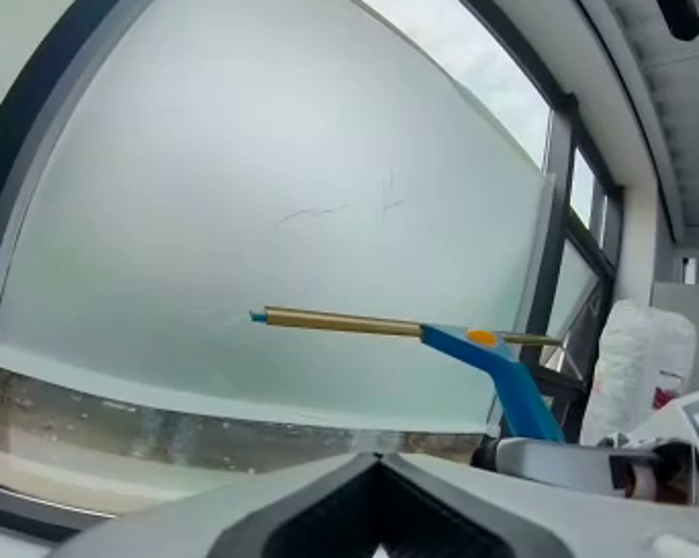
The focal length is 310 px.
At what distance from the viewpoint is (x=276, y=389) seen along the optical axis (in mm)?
729

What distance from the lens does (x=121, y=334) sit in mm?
565

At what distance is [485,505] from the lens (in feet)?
0.20

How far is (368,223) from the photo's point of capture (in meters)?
0.84

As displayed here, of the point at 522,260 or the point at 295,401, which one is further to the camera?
the point at 522,260

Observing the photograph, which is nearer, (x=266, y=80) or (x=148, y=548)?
(x=148, y=548)

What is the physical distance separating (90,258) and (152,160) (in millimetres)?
237

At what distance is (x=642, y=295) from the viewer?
1461 mm

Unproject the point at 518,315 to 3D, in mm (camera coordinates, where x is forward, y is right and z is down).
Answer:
(1212, 725, 153)

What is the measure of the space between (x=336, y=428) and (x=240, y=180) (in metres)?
0.69

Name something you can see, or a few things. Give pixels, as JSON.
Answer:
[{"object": "blade", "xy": [340, 321]}, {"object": "window glass", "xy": [227, 123]}]

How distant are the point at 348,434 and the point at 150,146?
89.1 centimetres

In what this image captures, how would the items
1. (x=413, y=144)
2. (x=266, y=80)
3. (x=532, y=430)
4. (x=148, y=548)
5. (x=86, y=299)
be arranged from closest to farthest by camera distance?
(x=148, y=548) → (x=532, y=430) → (x=86, y=299) → (x=266, y=80) → (x=413, y=144)

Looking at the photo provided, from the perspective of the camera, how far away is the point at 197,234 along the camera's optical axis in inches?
25.18

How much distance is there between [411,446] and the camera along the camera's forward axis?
965mm

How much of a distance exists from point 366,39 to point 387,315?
2.773ft

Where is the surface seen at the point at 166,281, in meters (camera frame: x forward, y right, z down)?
(0.610, -0.387, 0.000)

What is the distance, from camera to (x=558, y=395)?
137.7 cm
